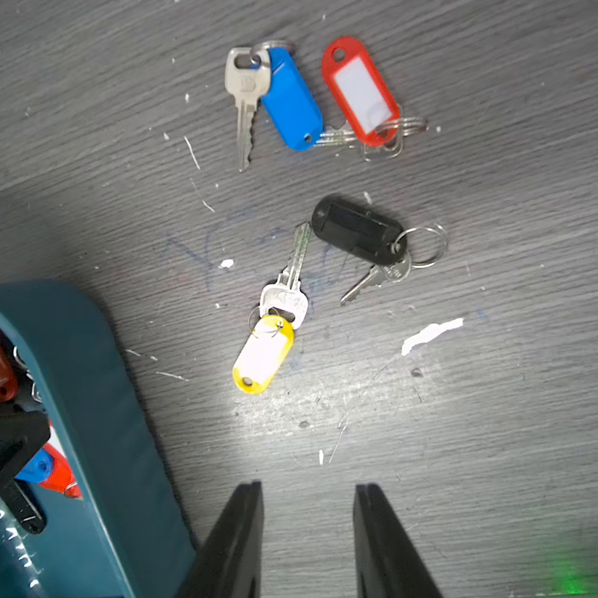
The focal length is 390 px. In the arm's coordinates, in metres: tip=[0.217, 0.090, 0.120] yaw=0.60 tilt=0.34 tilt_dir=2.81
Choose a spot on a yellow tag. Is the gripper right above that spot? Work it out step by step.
Yellow tag: at (268, 344)
Where the gripper would land: (365, 340)
Offset right in the image ~ -0.053 m
Offset up in the image ~ -0.005 m
Image right, in the arm's axes = (cos(yaw), sin(yaw)) = (cos(0.60), sin(0.60)) = (0.825, 0.565)
Image up, in the arm's axes = (-sin(yaw), cos(yaw)) = (-0.565, 0.825)
Move = offset right * image right + offset up * image up = -0.053 * (0.825, 0.565) + (-0.005) * (-0.565, 0.825) = (-0.041, -0.034) m
New position = tip + move = (0.217, 0.090) + (-0.041, -0.034) = (0.176, 0.056) m
Distance to move = sqrt((-0.041)**2 + (-0.034)**2) = 0.053 m
Lined up (within 0.02 m)? 0.053 >= 0.02, so no
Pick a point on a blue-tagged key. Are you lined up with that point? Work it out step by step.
Blue-tagged key: at (291, 103)
Where the gripper would land: (365, 340)
Offset right in the image ~ -0.037 m
Offset up in the image ~ 0.109 m
Image right, in the arm's axes = (cos(yaw), sin(yaw)) = (cos(0.60), sin(0.60)) = (0.825, 0.565)
Image up, in the arm's axes = (-sin(yaw), cos(yaw)) = (-0.565, 0.825)
Move = offset right * image right + offset up * image up = -0.037 * (0.825, 0.565) + 0.109 * (-0.565, 0.825) = (-0.092, 0.069) m
New position = tip + move = (0.217, 0.090) + (-0.092, 0.069) = (0.125, 0.159) m
Distance to move = sqrt((-0.092)**2 + 0.069**2) = 0.115 m
Lined up (within 0.02 m)? 0.115 >= 0.02, so no
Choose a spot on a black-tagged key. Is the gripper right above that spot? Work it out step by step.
Black-tagged key: at (348, 226)
Where the gripper would land: (365, 340)
Offset right in the image ~ -0.009 m
Offset up in the image ~ 0.056 m
Image right, in the arm's axes = (cos(yaw), sin(yaw)) = (cos(0.60), sin(0.60)) = (0.825, 0.565)
Image up, in the arm's axes = (-sin(yaw), cos(yaw)) = (-0.565, 0.825)
Move = offset right * image right + offset up * image up = -0.009 * (0.825, 0.565) + 0.056 * (-0.565, 0.825) = (-0.039, 0.041) m
New position = tip + move = (0.217, 0.090) + (-0.039, 0.041) = (0.178, 0.131) m
Distance to move = sqrt((-0.039)**2 + 0.041**2) = 0.057 m
Lined up (within 0.02 m)? 0.057 >= 0.02, so no
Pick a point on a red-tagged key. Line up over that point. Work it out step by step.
Red-tagged key: at (367, 103)
Where the gripper would land: (365, 340)
Offset right in the image ~ -0.001 m
Offset up in the image ~ 0.108 m
Image right, in the arm's axes = (cos(yaw), sin(yaw)) = (cos(0.60), sin(0.60)) = (0.825, 0.565)
Image up, in the arm's axes = (-sin(yaw), cos(yaw)) = (-0.565, 0.825)
Move = offset right * image right + offset up * image up = -0.001 * (0.825, 0.565) + 0.108 * (-0.565, 0.825) = (-0.062, 0.089) m
New position = tip + move = (0.217, 0.090) + (-0.062, 0.089) = (0.155, 0.179) m
Distance to move = sqrt((-0.062)**2 + 0.089**2) = 0.108 m
Lined up to begin with (within 0.02 m)? 0.108 >= 0.02, so no
